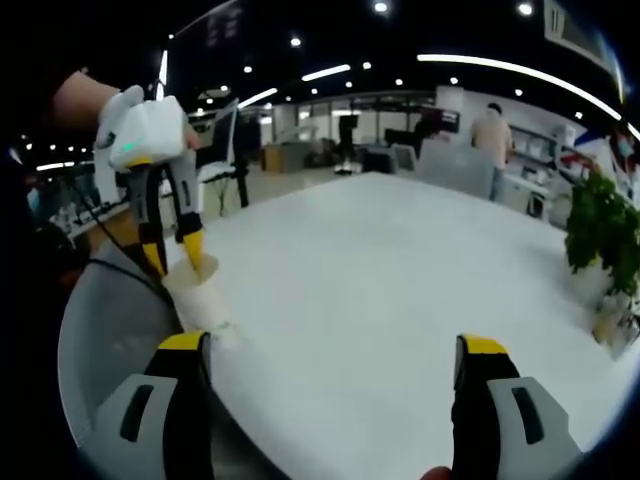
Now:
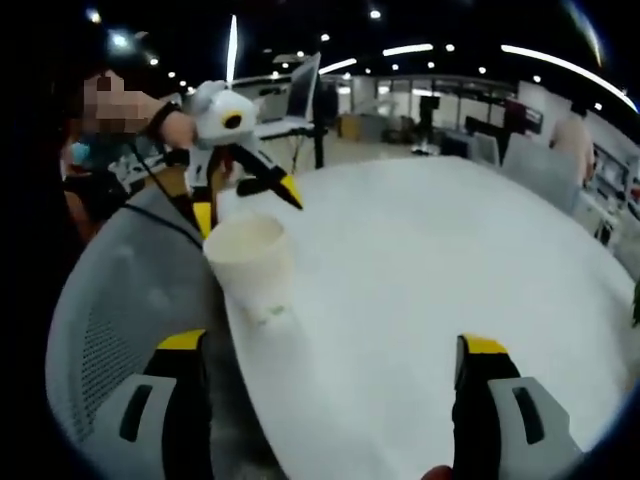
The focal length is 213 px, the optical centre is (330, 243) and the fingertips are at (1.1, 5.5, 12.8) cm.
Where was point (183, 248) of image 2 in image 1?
[143, 294]
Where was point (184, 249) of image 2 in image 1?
[144, 297]
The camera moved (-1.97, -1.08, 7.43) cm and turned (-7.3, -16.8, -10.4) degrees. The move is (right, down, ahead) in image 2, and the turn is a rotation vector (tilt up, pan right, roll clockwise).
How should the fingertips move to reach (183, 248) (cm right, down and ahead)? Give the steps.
Match in image 1: (143, 294)
Lens distortion: too large to triangulate
Estimated depth ≈ 25.2 cm
Right of the camera ≈ -21.1 cm
Down from the camera ≈ 0.8 cm
Offset = (right, down, depth) − fingertips = (-21.1, 0.8, 25.2) − (1.1, 5.5, 12.8) = (-22.2, -4.7, 12.4) cm
Between the fingers? no
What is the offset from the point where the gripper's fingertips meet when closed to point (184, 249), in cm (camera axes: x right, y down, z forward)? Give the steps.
Match in image 1: (144, 297)
Lens distortion: too large to triangulate
Estimated depth ≈ 25.4 cm
Right of the camera ≈ -21.0 cm
Down from the camera ≈ 0.9 cm
Offset = (right, down, depth) − fingertips = (-21.0, 0.9, 25.4) − (1.1, 5.5, 12.8) = (-22.1, -4.6, 12.6) cm
Between the fingers? no
